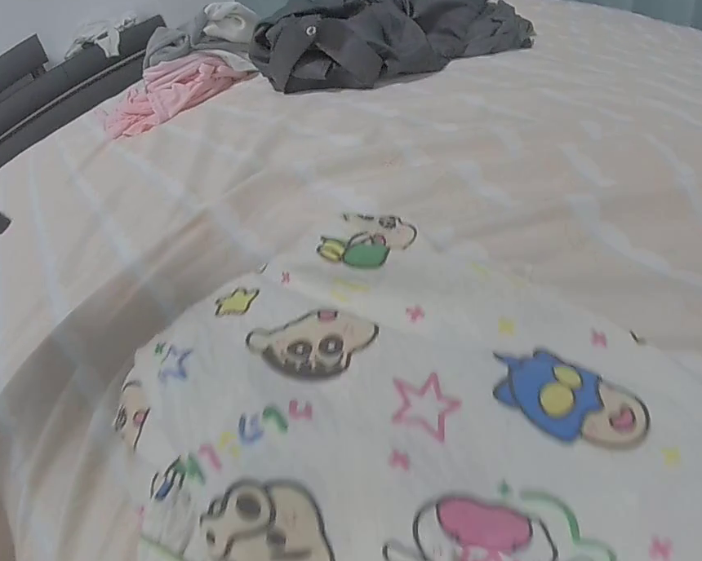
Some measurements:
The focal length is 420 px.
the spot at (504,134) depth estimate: 15.3 in
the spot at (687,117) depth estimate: 15.1 in
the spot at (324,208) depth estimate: 13.6 in
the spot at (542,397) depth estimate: 4.9 in
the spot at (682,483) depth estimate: 3.5 in
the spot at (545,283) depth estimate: 9.1 in
